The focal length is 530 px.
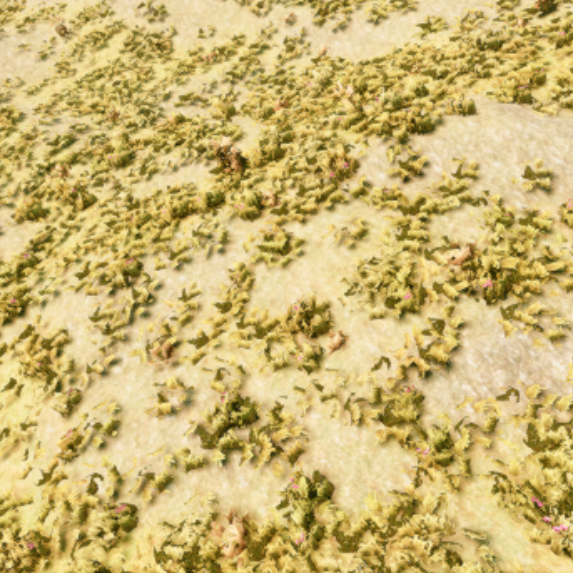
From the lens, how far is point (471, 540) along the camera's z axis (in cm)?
596

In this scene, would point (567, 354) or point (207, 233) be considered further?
point (207, 233)

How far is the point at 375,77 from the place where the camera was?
1374 cm

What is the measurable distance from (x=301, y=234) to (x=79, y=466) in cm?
513

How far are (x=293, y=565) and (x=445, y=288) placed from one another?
4.32 metres

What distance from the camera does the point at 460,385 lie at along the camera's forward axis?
7326 millimetres

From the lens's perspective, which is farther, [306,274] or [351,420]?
[306,274]

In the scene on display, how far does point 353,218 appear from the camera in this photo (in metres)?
9.55

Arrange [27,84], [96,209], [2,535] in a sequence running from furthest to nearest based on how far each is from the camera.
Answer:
1. [27,84]
2. [96,209]
3. [2,535]

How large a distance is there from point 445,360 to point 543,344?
1.34 meters

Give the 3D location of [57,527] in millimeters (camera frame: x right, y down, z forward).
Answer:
(-2952, 3072, 6720)

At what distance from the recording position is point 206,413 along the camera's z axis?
24.2 feet

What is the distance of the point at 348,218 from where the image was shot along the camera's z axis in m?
9.57

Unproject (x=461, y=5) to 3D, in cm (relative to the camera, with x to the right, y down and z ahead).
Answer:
(478, -779, 1501)

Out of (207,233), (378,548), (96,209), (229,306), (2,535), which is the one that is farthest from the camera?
(96,209)

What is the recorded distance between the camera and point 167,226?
33.7ft

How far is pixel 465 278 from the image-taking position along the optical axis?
8.34 m

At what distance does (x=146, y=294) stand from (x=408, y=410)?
4.74 m

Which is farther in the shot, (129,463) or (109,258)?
(109,258)

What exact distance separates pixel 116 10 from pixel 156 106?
18.7 feet

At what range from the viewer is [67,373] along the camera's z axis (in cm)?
835

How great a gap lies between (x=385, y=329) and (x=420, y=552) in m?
3.00

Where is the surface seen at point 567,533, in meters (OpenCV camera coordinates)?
(2.82, 2.50, 5.81)
